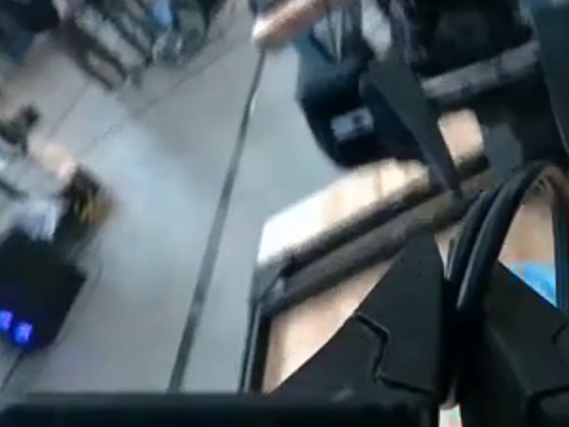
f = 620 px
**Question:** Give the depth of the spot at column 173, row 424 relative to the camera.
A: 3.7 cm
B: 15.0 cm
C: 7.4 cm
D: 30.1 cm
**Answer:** A

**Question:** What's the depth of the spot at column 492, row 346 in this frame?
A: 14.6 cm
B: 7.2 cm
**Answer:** B

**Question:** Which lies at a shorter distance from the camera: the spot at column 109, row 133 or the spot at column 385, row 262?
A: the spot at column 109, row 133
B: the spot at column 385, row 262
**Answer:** B

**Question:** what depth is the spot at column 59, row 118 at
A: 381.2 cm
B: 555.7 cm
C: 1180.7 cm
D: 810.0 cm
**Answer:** B

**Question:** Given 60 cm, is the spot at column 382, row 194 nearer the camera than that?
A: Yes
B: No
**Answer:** B

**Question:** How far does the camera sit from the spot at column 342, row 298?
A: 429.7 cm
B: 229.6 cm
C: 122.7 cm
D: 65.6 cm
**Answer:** D

